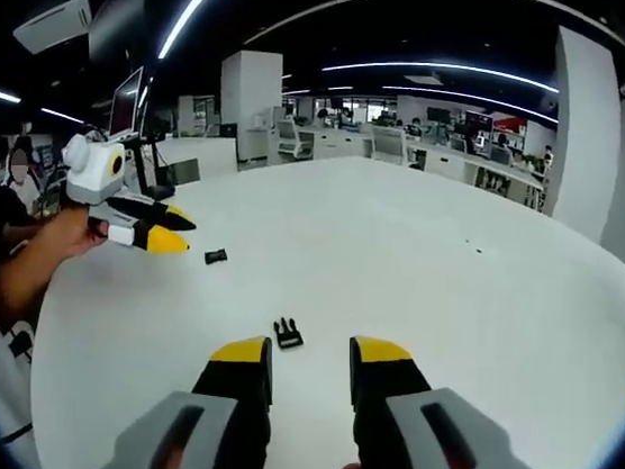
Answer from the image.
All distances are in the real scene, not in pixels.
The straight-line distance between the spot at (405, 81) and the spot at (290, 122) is 3.0 m.
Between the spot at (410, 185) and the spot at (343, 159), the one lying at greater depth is the spot at (343, 159).
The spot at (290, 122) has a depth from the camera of 2.8 m.
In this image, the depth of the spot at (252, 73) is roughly 3.3 m.
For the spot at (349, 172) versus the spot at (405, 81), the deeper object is the spot at (405, 81).
